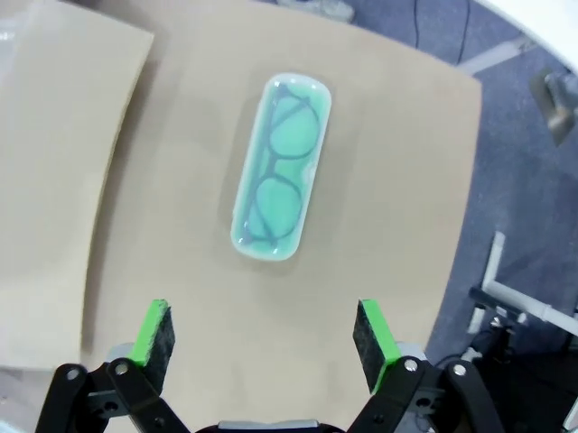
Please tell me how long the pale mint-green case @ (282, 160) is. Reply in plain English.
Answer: That's around 170 mm.
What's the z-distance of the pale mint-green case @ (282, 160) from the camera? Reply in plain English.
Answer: It's about 278 mm away.
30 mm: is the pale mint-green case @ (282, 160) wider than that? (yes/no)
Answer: yes
